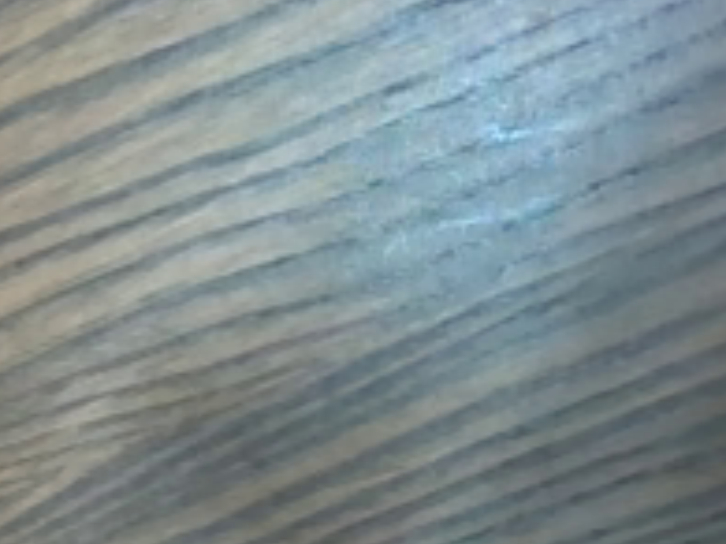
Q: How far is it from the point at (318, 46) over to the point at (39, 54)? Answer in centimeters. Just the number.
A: 4.5
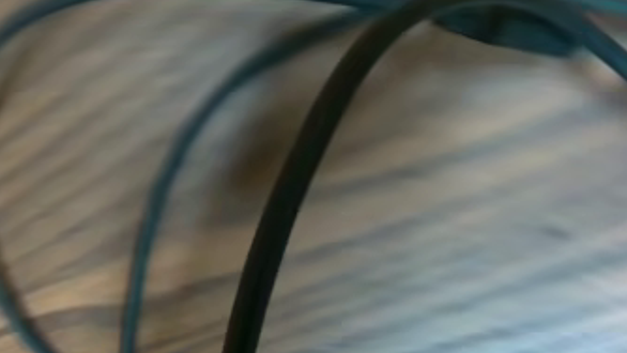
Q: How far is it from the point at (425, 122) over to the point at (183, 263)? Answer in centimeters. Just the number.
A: 6.3
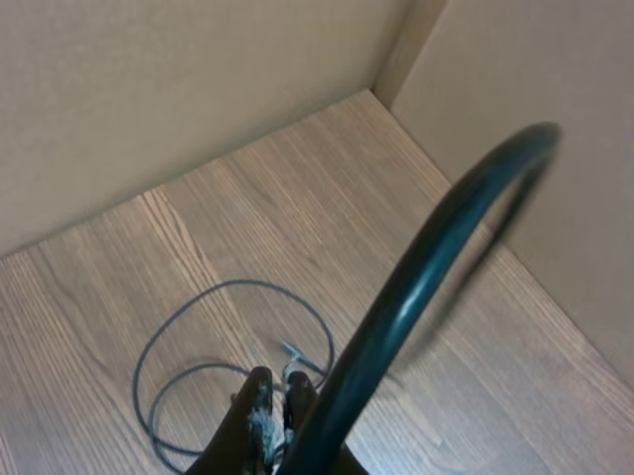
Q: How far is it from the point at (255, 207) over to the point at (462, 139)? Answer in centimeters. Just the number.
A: 30.8
